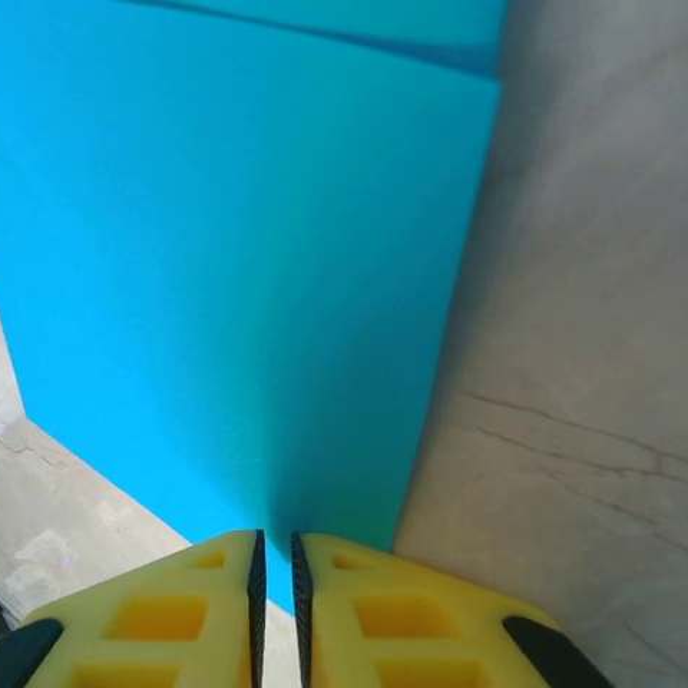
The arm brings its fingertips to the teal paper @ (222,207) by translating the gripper 0.3 inches left, 2.3 inches up and 0.0 inches forward.
